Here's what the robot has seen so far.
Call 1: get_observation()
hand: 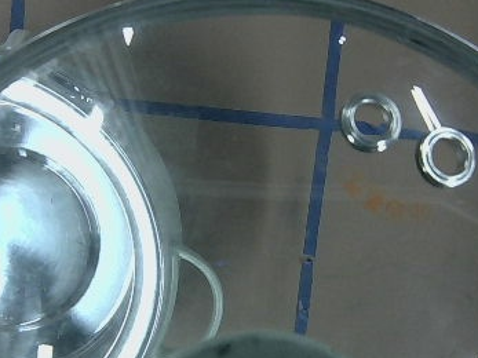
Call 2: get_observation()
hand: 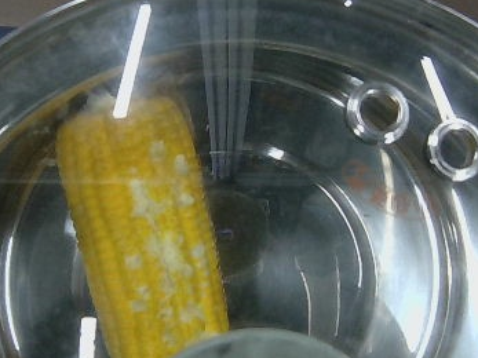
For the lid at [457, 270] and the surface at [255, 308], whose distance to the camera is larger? The surface at [255, 308]
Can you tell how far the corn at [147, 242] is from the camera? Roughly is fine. Around 0.23 m
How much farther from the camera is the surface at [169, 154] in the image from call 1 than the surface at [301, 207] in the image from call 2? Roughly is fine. 0.22 m
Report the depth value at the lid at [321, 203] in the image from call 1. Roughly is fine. Around 0.51 m
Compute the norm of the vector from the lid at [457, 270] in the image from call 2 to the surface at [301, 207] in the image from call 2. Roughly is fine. Around 0.07 m
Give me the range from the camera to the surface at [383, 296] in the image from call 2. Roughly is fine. Around 0.27 m
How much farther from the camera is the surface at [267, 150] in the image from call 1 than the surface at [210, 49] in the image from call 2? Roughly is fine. 0.30 m
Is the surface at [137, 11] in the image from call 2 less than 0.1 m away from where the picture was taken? Nope
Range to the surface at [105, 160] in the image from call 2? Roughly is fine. Around 0.22 m
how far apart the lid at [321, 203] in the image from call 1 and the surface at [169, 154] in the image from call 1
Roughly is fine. Around 0.13 m
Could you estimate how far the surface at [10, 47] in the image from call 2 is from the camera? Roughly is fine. Around 0.18 m
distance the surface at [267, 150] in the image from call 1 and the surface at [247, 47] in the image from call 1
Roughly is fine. Around 0.08 m
